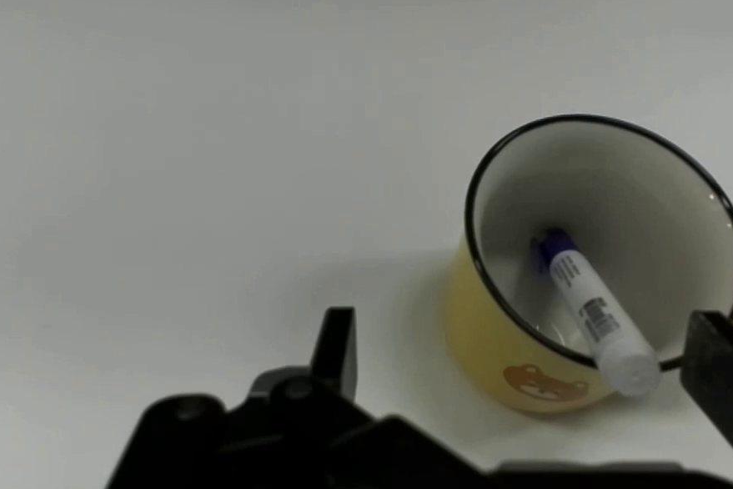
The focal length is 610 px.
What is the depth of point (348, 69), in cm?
33.3
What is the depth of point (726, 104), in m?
0.353
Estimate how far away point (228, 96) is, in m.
0.316
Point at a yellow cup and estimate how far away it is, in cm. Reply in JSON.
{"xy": [584, 174], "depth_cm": 24.5}
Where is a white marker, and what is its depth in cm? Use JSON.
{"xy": [625, 358], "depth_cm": 15.9}
